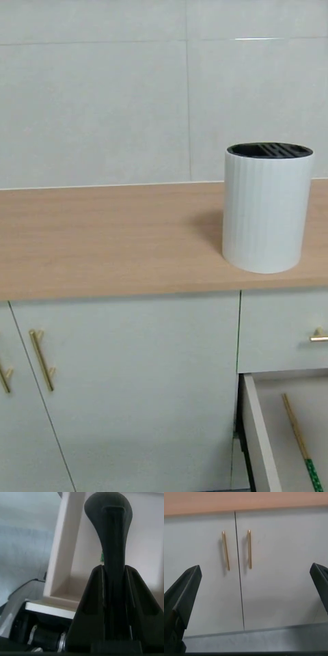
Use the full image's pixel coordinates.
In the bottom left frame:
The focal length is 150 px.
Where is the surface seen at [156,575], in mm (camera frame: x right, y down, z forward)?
(258, 4, 483)

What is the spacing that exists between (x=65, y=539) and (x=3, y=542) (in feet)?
2.73

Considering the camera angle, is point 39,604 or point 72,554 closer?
point 39,604

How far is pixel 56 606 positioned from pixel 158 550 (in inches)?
14.86

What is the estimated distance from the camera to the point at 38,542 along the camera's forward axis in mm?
1046

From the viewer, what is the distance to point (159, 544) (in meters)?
0.48

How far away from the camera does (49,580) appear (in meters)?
0.40

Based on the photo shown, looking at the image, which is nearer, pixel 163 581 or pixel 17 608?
pixel 163 581

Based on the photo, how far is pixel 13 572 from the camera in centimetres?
110.1

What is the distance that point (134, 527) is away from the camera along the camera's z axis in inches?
19.64

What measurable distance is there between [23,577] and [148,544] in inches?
34.17

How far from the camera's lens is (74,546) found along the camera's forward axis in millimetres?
533

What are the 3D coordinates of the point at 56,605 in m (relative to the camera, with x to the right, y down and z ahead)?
(-0.064, 0.081, 0.398)

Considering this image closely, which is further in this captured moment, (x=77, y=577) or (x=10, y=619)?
(x=10, y=619)

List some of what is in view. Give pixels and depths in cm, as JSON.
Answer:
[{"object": "drawer", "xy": [65, 546], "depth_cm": 45.1}]

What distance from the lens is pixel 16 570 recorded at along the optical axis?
1.09 m

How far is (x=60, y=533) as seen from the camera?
0.41m

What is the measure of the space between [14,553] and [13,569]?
110 mm
